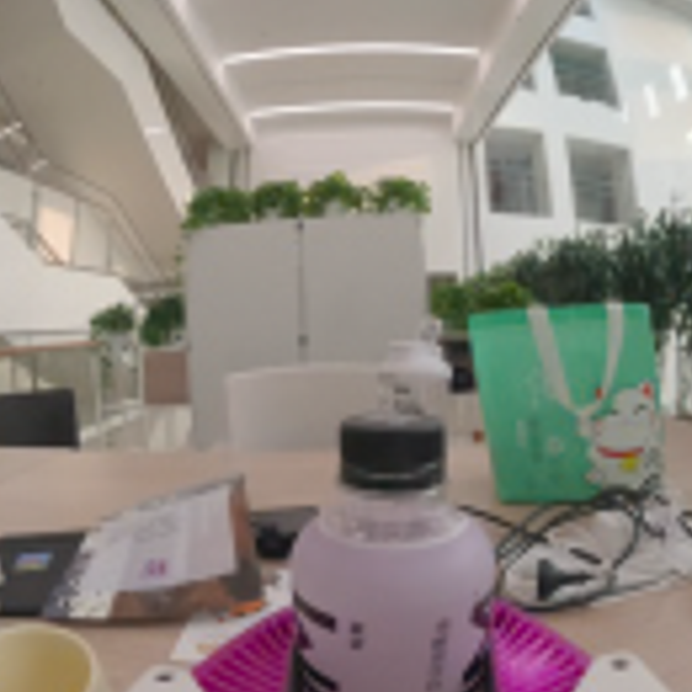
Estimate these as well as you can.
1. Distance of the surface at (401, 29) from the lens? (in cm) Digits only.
516.7
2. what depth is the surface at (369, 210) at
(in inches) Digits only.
117.7
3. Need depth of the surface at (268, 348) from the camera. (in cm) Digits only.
289.5
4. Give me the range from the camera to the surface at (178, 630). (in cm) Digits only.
30.2
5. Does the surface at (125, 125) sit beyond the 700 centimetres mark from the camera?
No
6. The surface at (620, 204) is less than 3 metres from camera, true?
No
